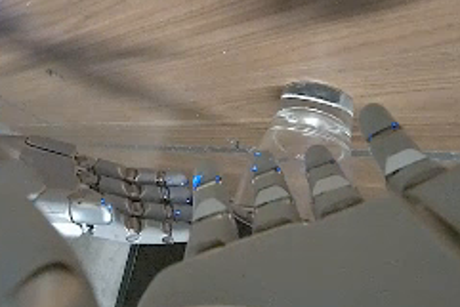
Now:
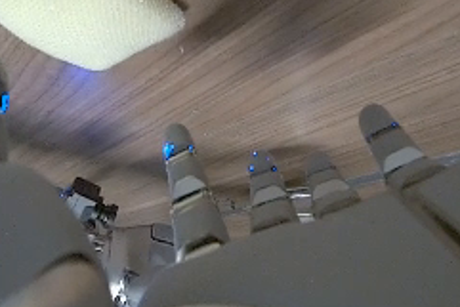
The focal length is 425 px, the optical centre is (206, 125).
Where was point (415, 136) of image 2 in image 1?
[423, 130]
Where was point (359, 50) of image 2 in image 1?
[397, 37]
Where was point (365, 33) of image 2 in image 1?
[407, 23]
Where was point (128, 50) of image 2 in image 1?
out of view
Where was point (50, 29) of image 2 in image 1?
out of view
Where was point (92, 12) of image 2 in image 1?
out of view
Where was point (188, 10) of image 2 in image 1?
out of view
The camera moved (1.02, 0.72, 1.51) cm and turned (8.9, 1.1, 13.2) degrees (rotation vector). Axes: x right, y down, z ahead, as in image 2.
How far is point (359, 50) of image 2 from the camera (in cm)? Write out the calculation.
In image 1: (397, 37)
Lens distortion: small, but non-square pixels can throw off triangulation
Estimated depth ~ 24.7 cm
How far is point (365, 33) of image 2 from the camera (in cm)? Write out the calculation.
In image 1: (407, 23)
Lens distortion: small, but non-square pixels can throw off triangulation
Estimated depth ~ 23.4 cm
